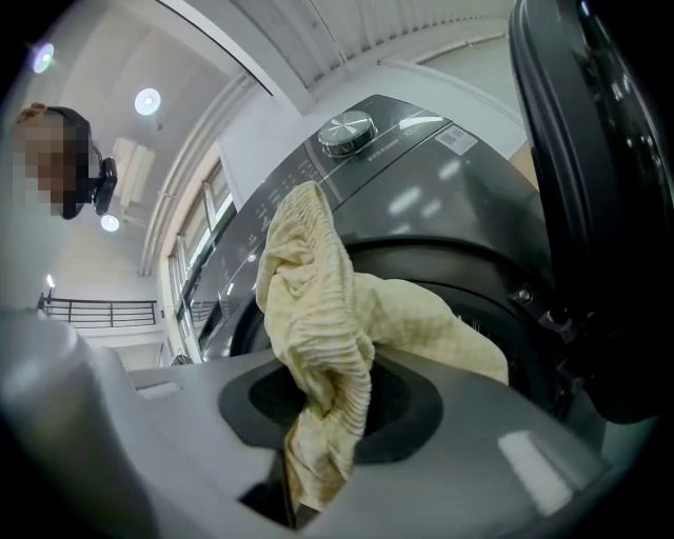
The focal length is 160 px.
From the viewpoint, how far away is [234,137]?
192.5 centimetres

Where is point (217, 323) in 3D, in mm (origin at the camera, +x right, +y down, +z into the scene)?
(-180, 95, 211)

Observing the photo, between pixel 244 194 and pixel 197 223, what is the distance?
7.788 feet

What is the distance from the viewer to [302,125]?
1.275m

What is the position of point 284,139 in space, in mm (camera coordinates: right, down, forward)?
(-479, -1262, 1347)

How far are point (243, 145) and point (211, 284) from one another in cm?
240.4

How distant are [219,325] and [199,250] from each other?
3.148m

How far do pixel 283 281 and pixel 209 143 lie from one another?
415.6cm

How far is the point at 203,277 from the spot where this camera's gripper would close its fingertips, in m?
0.302

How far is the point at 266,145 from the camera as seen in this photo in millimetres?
1456

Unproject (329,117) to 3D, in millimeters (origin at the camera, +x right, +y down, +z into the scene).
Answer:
(-26, -1340, 1157)

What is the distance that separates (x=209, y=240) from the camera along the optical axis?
2206mm

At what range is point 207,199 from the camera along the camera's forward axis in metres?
2.559

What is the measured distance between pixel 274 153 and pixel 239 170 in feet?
1.950

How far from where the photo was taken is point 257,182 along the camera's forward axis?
1416 mm

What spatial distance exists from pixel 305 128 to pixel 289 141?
0.205 metres

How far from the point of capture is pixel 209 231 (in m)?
2.342

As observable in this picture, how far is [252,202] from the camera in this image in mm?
216

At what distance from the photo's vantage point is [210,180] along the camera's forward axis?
9.279ft
